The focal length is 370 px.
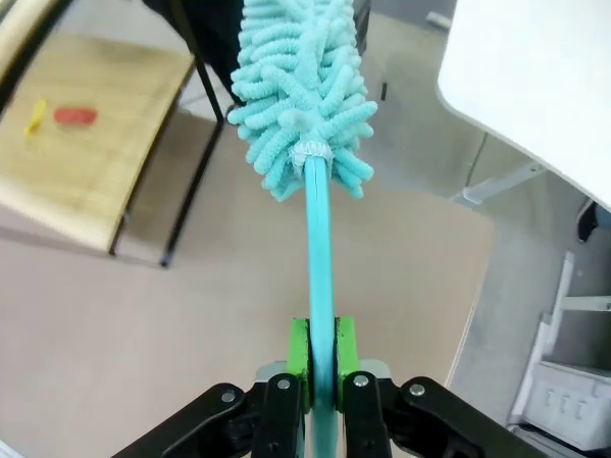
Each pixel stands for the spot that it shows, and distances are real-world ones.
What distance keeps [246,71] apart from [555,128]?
503mm

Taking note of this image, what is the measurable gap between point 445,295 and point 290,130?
1.167 feet

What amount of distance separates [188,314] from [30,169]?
0.835ft

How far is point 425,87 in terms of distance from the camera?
1.34 m

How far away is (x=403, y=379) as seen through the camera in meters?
0.41

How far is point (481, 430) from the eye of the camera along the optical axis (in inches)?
2.90

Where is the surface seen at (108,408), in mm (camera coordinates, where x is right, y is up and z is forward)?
(-270, -249, 423)

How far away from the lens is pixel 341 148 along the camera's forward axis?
0.15m

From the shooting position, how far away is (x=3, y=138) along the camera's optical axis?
0.32 meters

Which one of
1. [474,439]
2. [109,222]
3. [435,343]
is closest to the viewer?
[474,439]

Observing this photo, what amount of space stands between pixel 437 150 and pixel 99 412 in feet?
4.25

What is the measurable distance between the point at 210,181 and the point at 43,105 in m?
0.23

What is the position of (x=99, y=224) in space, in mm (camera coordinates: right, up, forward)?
(-182, 4, 295)

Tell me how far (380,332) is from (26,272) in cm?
52.4

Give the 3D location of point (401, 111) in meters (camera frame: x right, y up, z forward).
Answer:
(0.364, 0.442, 1.330)

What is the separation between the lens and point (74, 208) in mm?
299

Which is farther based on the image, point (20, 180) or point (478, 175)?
point (478, 175)

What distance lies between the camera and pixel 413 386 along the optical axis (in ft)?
0.31

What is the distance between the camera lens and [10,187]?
30.7cm

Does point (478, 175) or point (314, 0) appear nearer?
point (314, 0)

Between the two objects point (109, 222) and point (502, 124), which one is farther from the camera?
point (502, 124)

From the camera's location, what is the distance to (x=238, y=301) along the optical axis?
43.8cm

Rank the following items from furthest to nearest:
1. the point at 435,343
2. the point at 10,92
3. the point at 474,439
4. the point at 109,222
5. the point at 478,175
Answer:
the point at 478,175
the point at 435,343
the point at 109,222
the point at 10,92
the point at 474,439
